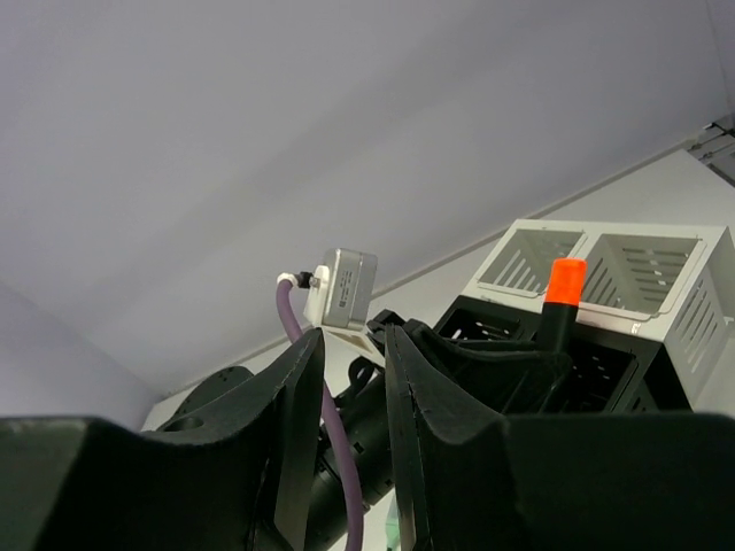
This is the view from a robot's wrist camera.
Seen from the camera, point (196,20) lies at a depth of 22.6 in.
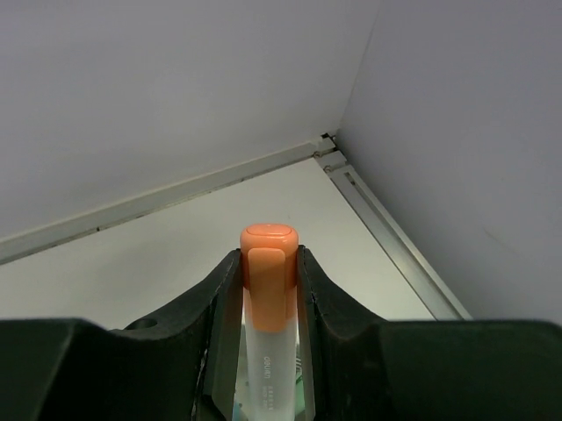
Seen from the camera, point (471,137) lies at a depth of 13.1 in.
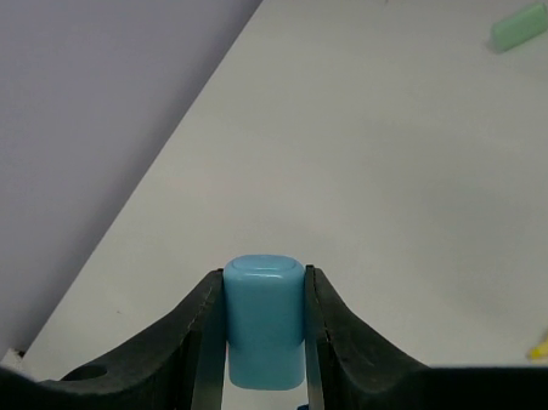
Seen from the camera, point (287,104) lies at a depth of 20.2 in.
